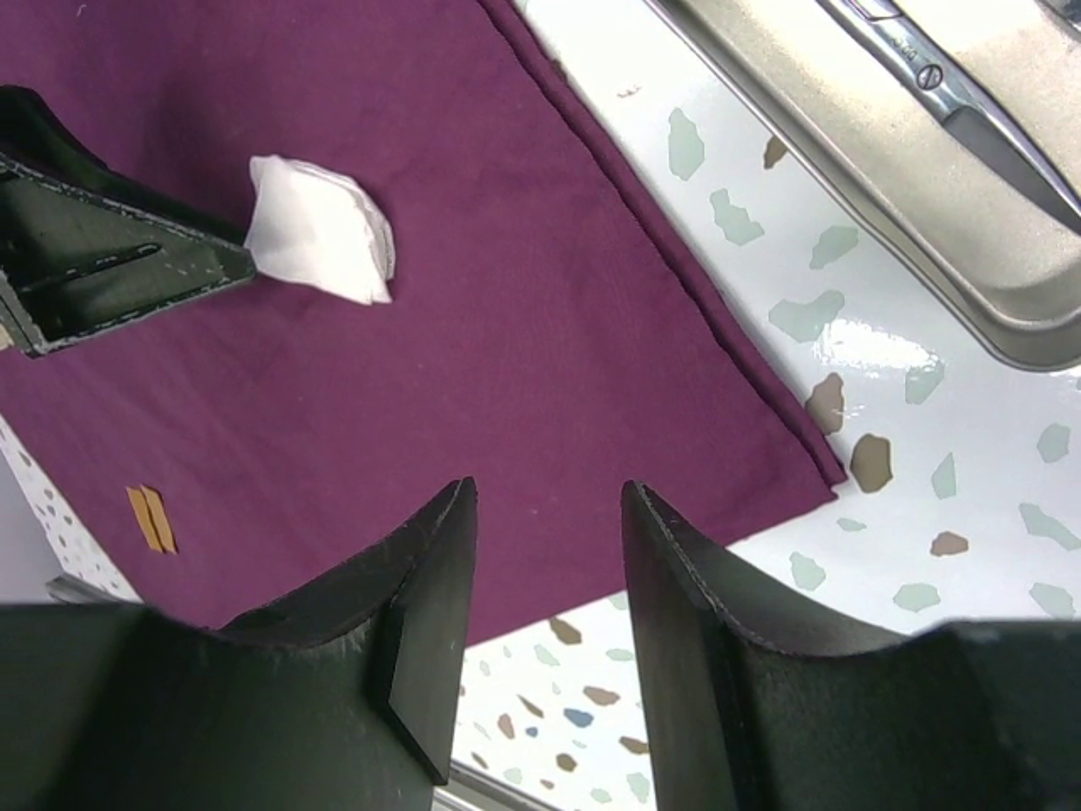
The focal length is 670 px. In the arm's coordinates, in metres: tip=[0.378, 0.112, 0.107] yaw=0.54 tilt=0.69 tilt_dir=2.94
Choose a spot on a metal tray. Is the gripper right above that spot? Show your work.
Metal tray: at (985, 249)
Where the gripper would land: (693, 371)
Error right in the image ≈ 0.074 m
Error up in the image ≈ 0.047 m
Image right, in the arm's axes = (cos(yaw), sin(yaw)) = (cos(0.54), sin(0.54)) = (0.858, 0.514)
Image up, in the arm's axes = (-sin(yaw), cos(yaw)) = (-0.514, 0.858)
Move = error right × image right + error up × image up = 0.074 × (0.858, 0.514) + 0.047 × (-0.514, 0.858) = (0.039, 0.078) m
Goal = tip + move = (0.378, 0.112) + (0.039, 0.078) = (0.417, 0.190) m
Length of the move = √(0.039² + 0.078²) = 0.087 m
Lined up (within 0.02 m)? 0.087 ≥ 0.02, so no
